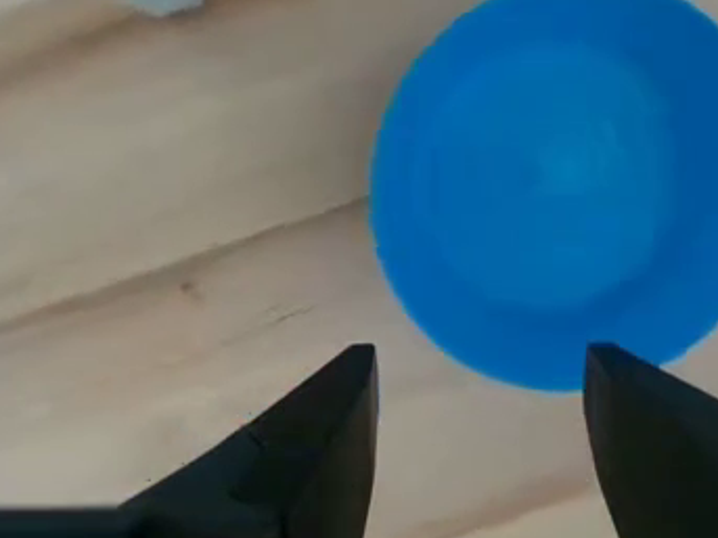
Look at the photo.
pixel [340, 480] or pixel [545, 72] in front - Pixel [340, 480]
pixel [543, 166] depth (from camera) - 22.8 cm
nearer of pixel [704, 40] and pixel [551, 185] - Pixel [704, 40]
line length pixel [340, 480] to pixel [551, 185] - 17.5 cm
